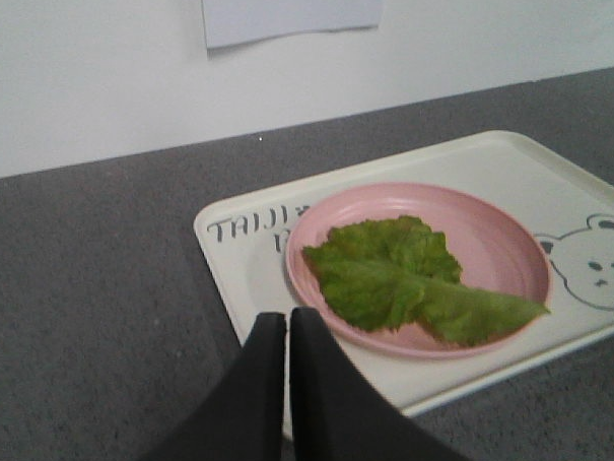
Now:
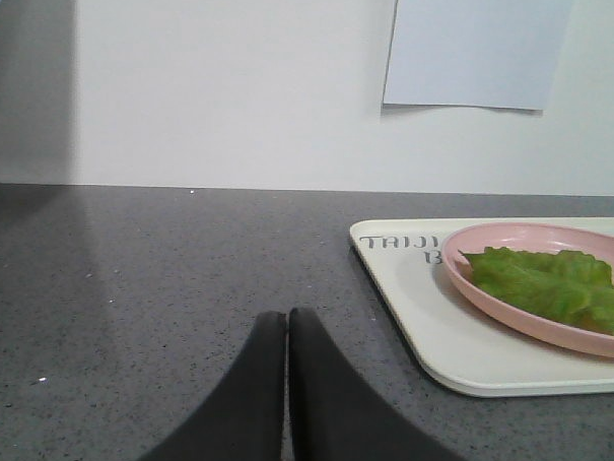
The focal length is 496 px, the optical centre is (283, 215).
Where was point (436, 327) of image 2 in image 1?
hidden
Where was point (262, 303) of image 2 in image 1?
[104, 365]
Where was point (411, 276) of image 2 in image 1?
[261, 277]
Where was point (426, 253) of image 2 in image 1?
[276, 236]
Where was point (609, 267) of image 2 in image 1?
[443, 235]
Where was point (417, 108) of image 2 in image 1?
[249, 43]
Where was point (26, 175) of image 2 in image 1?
out of view
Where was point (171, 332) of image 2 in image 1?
[1, 446]
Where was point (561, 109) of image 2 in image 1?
[396, 22]
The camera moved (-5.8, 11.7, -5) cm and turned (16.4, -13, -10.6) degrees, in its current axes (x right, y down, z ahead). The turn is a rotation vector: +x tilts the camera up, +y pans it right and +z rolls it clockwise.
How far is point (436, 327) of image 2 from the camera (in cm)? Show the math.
Same point in image 1: hidden, so can't triangulate
Depth ≈ 35.3 cm
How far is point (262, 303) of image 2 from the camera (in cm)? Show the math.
Same point in image 1: (104, 365)
Lens distortion: small
Without the rotation = (104, 365) rotated by (-16.4, 13, 10.6) degrees = (170, 493)
Disparity in y = 493 − 303 = 190 px
Pixels from centre = 493 − 215 = 278 px
Depth = (focal length × move down − pixels from centre × move ahead) ÷ disparity = (496 × 11.7 − 278 × (-5)) ÷ 190 = (5803.2 − (-1390)) ÷ 190 = 7193.2 ÷ 190 = 37.9 cm
